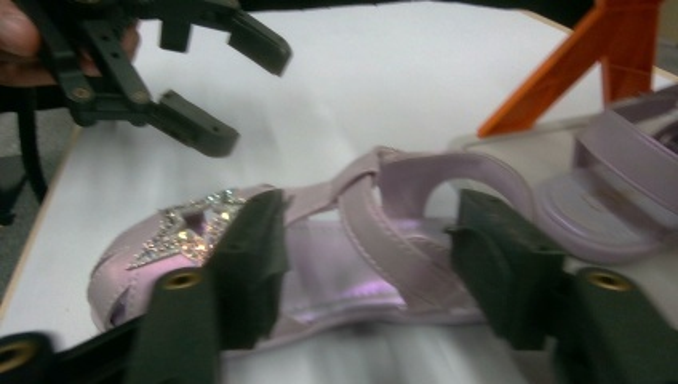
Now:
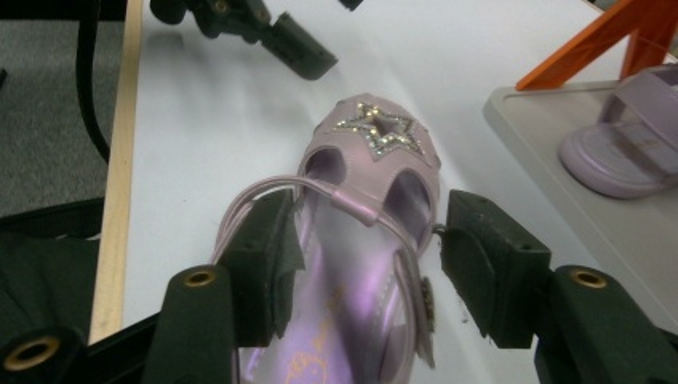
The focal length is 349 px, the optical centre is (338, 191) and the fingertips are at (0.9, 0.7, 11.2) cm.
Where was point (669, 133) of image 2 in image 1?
[639, 181]
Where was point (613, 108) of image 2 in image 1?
[583, 151]
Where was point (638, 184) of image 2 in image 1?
[627, 247]
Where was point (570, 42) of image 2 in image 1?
[529, 79]
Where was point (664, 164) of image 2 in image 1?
[658, 215]
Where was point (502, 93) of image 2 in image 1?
[461, 143]
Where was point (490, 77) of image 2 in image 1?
[452, 124]
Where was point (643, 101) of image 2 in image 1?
[608, 146]
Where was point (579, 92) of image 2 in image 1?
[555, 131]
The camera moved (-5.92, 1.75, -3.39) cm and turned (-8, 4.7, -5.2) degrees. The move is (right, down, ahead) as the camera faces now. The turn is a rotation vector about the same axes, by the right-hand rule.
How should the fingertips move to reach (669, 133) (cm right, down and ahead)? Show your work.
In image 1: (639, 181)
Lens distortion: small
With the camera's turn undone = (639, 181) rotated by (8, -4.7, 5.2) degrees = (596, 159)
Disparity in x = 596 - 669 = -73 px
Pixels from centre = 596 - 338 = 258 px
Depth = (focal length · move right - pixels from centre · move ahead) / disparity = (349 · (-5.92) - 258 · (-3.39)) / (-73) = (-2066.08 - (-874.62)) / (-73) = -1191.46 / (-73) = 16.3 cm
Right of the camera ≈ 15.6 cm
Down from the camera ≈ -2.8 cm
Offset = (right, down, depth) - fingertips = (15.6, -2.8, 16.3) - (0.9, 0.7, 11.2) = (14.7, -3.5, 5.1) cm
Would closing now pinch that exact spot? no
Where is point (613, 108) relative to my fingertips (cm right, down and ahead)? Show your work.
In image 1: (583, 151)
Lens distortion: small
With the camera's turn undone = (583, 151) rotated by (8, -4.7, 5.2) degrees = (552, 125)
Disparity in x = 552 - 613 = -61 px
Pixels from centre = 552 - 338 = 214 px
Depth = (focal length · move right - pixels from centre · move ahead) / disparity = (349 · (-5.92) - 214 · (-3.39)) / (-61) = (-2066.08 - (-725.46)) / (-61) = -1340.62 / (-61) = 22.0 cm
Right of the camera ≈ 17.5 cm
Down from the camera ≈ -5.3 cm
Offset = (right, down, depth) - fingertips = (17.5, -5.3, 22.0) - (0.9, 0.7, 11.2) = (16.6, -6.0, 10.8) cm
Would closing now pinch that exact spot? no
